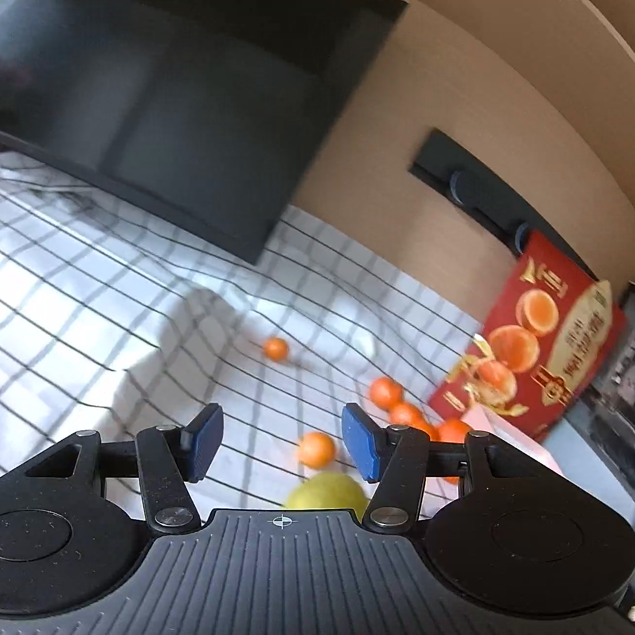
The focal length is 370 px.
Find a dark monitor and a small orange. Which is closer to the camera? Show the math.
Dark monitor: pixel (163, 113), depth ≈ 36.3 cm
Small orange: pixel (315, 449), depth ≈ 29.2 cm
Compare the depths: 29.2 < 36.3
Closer: small orange
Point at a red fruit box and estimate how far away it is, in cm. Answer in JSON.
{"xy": [544, 356], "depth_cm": 48.6}
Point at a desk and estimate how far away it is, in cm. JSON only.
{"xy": [11, 292], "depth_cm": 25.2}
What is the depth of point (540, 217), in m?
0.498
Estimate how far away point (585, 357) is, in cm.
47.3
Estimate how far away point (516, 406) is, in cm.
50.8
